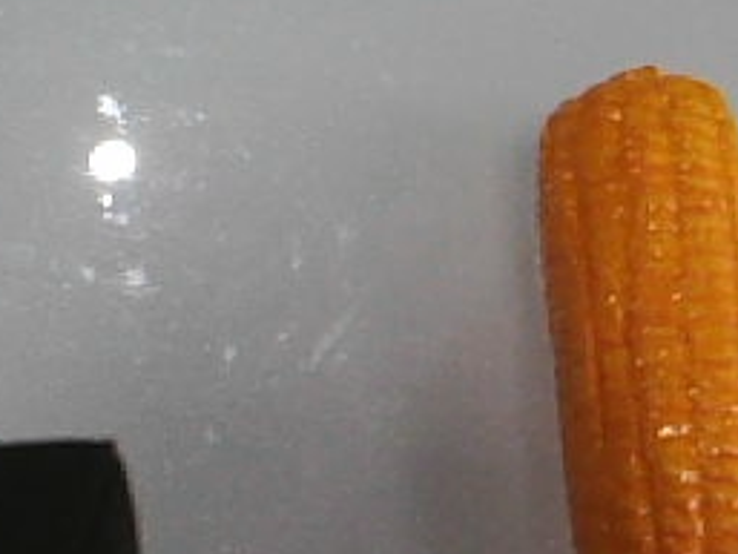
| nearer the camera, the corn at (659, 365) or the point at (374, 81) | The corn at (659, 365). |
| Euclidean the corn at (659, 365)–the point at (10, 426) | 5.6 inches. |
| camera range to the point at (179, 357) | 12.5 inches. |
| the point at (719, 73) distance from viewpoint | 13.3 inches. |
